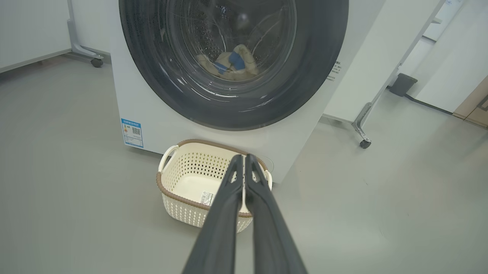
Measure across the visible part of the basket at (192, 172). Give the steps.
Physical size: about 23.1 cm
Opposite edges: (168, 213), (212, 142)
Size in pixels = sqrt((212 - 168)^2 + (213 - 142)^2) = 84 px
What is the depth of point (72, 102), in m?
0.788
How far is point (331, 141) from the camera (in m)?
1.087
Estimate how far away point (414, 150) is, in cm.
128.2
